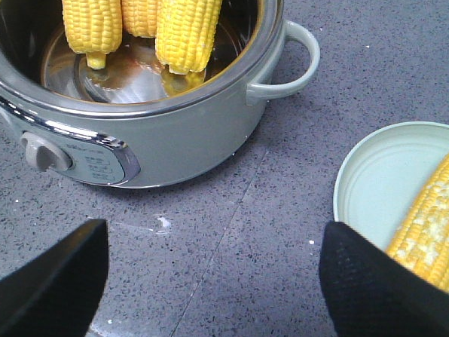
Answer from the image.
Input: How far in the gripper's pointing direction does the corn @ x=189, y=14 lie beyond the fingertips? [metres] Just the number.
Output: 0.224
Input: Operator question: how far should I jog the arm left/right and up/down to center on the corn @ x=189, y=14? [metres] Just the number. Positive means right and down.
Output: (-0.023, -0.068)
Input: I need the approach-axis distance from the fingertips to the cooker pot. [metres] Just the number.
Output: 0.135
Input: Lateral shift needed to align the end effector with the cooker pot? [metres] Just the number. Use signs: + is right.
Output: -0.066
